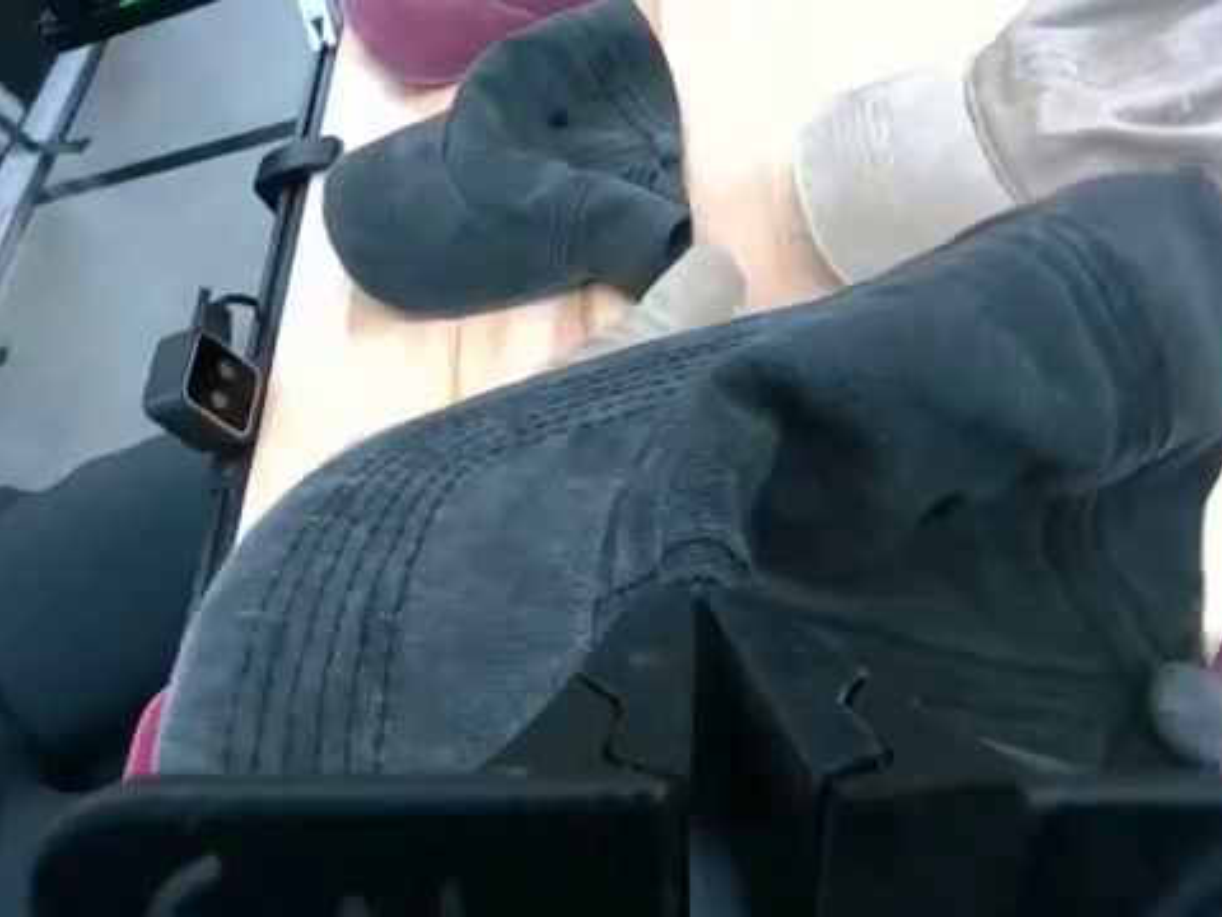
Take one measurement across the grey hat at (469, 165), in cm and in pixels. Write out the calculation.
Actual size ≈ 18.6 cm
Endpoints: (327, 181), (679, 142)
Size in pixels = √((679 - 327)² + (181 - 142)²) = 354 px
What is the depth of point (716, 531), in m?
0.115
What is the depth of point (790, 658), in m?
0.081
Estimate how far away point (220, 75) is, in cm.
233.7
